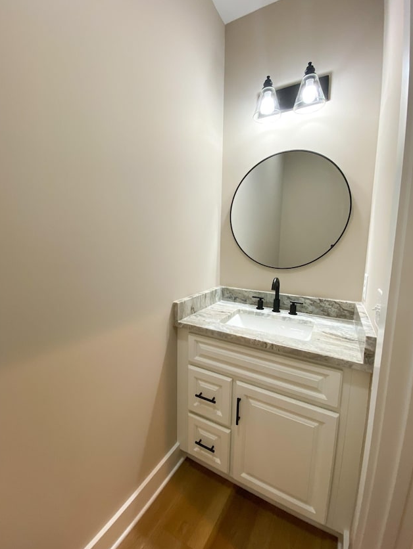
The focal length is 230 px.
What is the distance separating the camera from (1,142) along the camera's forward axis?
597 mm

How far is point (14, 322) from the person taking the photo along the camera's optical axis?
65 cm

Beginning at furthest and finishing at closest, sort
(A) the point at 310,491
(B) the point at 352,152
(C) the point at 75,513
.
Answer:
(B) the point at 352,152, (A) the point at 310,491, (C) the point at 75,513

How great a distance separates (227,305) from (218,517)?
109 centimetres

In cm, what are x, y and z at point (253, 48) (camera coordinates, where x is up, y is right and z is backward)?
(144, 30, -148)

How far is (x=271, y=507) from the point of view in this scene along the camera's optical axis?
46.7 inches

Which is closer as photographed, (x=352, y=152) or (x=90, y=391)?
(x=90, y=391)

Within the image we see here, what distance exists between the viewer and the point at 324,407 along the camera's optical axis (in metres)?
0.96

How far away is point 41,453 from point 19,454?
0.23ft

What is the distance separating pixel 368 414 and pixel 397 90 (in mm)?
1150

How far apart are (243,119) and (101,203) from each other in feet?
3.96

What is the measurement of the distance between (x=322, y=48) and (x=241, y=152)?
2.18 feet

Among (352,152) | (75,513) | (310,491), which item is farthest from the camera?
(352,152)

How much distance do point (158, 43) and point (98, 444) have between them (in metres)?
1.72

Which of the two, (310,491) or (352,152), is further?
(352,152)

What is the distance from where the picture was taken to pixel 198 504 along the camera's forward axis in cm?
119

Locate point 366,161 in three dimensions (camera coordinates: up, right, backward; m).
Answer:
(0.61, 0.87, -1.27)

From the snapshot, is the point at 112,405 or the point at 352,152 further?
the point at 352,152

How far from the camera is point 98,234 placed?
2.81 feet

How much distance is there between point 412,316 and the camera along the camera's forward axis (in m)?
0.59

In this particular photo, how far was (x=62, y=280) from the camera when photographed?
76cm

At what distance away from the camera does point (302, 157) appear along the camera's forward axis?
1.41 m

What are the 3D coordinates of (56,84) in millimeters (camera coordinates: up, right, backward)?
(568, -448, -694)
